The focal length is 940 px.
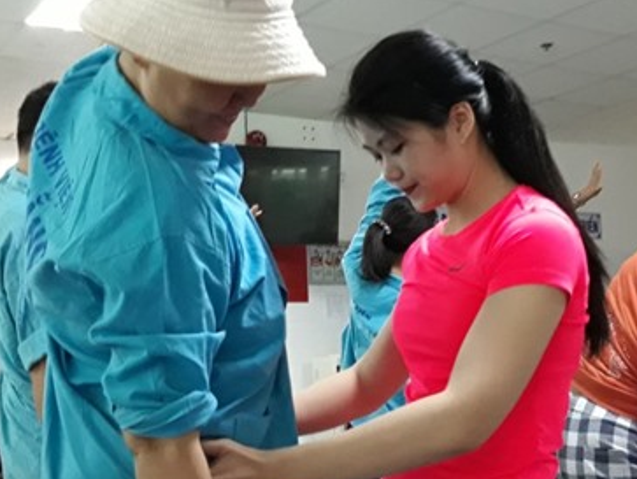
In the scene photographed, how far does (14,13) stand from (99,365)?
5.32m

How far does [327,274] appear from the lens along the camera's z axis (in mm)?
8895

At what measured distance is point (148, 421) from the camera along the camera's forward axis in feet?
2.91

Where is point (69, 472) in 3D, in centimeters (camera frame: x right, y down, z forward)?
(-28, 26, 105)

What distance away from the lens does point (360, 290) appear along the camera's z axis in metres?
3.04

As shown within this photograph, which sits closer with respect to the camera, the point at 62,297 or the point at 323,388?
the point at 62,297

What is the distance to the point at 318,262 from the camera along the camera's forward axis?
8.90 m

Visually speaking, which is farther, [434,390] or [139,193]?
[434,390]

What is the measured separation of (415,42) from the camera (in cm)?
132

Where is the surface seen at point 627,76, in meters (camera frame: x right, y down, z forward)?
(2.55, -1.34, 7.82)

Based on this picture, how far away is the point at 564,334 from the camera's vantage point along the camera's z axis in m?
1.24

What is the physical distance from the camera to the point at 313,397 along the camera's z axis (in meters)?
1.47

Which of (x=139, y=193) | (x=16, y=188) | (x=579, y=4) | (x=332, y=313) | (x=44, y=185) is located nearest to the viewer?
(x=139, y=193)

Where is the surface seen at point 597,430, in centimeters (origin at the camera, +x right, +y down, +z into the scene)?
(68, 47, 226)

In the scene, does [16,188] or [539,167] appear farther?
[16,188]

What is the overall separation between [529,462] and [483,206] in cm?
36

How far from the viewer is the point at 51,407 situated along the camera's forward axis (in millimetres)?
1095

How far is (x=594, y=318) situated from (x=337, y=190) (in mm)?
7072

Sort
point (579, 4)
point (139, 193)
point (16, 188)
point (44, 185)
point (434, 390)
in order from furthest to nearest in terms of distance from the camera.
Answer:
point (579, 4) > point (16, 188) > point (434, 390) > point (44, 185) > point (139, 193)

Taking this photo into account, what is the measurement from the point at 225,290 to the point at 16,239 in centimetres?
138

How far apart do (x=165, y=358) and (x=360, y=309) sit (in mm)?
2171

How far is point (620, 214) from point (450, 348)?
840 cm

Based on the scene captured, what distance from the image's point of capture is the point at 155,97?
980 millimetres
